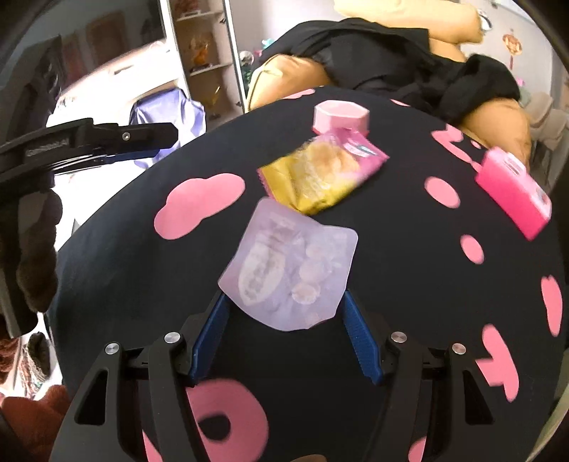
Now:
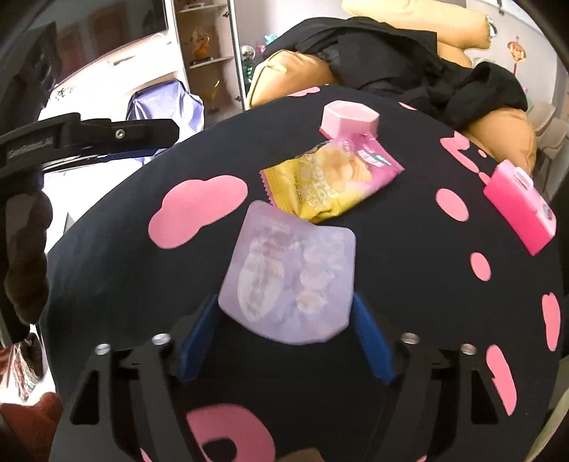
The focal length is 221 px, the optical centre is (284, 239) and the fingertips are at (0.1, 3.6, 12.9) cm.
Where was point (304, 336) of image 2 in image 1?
[293, 324]
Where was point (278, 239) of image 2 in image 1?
[283, 234]
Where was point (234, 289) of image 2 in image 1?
[236, 274]
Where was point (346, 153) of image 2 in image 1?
[333, 147]
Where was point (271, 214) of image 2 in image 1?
[279, 211]
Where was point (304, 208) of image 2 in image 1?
[301, 200]
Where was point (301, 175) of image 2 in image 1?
[294, 170]
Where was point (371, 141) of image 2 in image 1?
[355, 135]
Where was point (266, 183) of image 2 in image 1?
[264, 180]
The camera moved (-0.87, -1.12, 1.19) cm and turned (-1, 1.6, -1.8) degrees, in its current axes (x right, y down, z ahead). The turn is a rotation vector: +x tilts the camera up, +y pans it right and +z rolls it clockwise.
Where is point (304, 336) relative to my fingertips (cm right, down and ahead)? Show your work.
In image 1: (293, 324)
Lens distortion: too large to triangulate
Depth by eye: about 11.1 cm
Right of the camera: about 1.1 cm
Down from the camera: about 5.2 cm
Offset = (right, down, depth) - fingertips = (1.1, 5.2, 11.1) - (0.1, 3.6, 12.9) = (1.0, 1.6, -1.8) cm
Between the fingers? maybe
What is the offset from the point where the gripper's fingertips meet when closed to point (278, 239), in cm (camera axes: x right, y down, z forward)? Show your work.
In image 1: (283, 234)
Lens distortion: small
With the camera's turn undone = (283, 234) rotated by (1, -1.6, 1.8) degrees = (277, 230)
Disparity in y = 230 - 239 = -9 px, too small to triangulate
Depth by eye: about 13.7 cm
Right of the camera = (x - centre x) * depth / focal length = (278 - 284) * 13.7 / 221 = -0.4 cm
Down from the camera = (y - centre y) * depth / focal length = (239 - 239) * 13.7 / 221 = 0.0 cm
Offset = (right, down, depth) - fingertips = (-0.4, 0.0, 13.7) - (0.1, 3.6, 12.9) = (-0.5, -3.6, 0.8) cm
Between the fingers? no
